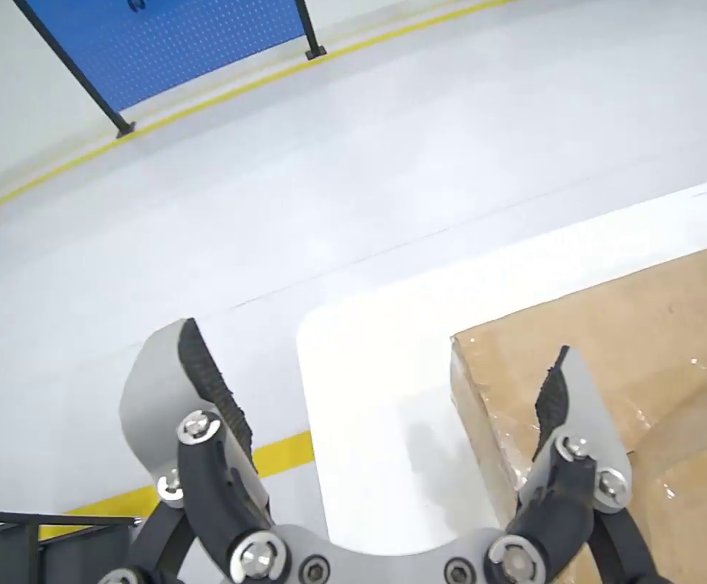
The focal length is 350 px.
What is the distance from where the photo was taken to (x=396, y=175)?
5.474ft

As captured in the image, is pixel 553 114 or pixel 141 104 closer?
pixel 553 114

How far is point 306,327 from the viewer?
494 mm

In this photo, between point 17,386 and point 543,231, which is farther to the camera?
point 17,386

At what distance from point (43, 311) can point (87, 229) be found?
0.539m

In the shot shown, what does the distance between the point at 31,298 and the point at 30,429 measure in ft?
2.574

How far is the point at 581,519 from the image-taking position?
0.060m

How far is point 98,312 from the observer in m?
1.662

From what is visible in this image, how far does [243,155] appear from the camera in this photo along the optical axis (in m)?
2.071

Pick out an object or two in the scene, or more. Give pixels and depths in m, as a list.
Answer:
- box (692, 393): 0.198 m

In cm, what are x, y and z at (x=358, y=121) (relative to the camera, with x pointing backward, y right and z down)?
(-198.4, 3.2, -92.7)

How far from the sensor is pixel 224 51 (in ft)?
7.956

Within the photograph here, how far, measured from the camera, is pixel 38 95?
2312mm

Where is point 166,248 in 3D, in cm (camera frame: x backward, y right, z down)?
(-179.2, -91.9, -21.4)

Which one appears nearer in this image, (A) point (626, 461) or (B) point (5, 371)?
(A) point (626, 461)

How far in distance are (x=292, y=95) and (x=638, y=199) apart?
201.1 centimetres

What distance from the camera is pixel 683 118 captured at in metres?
1.457

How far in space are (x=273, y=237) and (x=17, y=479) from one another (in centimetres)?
140.5
